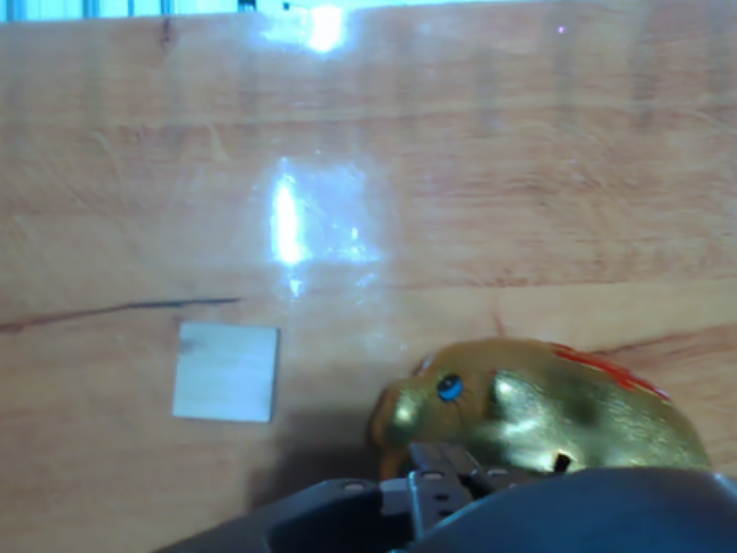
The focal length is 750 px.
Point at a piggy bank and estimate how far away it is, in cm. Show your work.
Position in the image: (548, 411)
Edges: (375, 411), (672, 401)
Apparent size = √((672 − 375)² + (411 − 401)²) = 297 px
Physical size ≈ 13.6 cm
Depth = focal length × physical size ÷ apparent size = 750 × 13.6 ÷ 297 = 34.3 cm
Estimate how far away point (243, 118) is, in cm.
43.7
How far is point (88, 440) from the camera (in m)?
0.431
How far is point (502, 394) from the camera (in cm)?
32.3
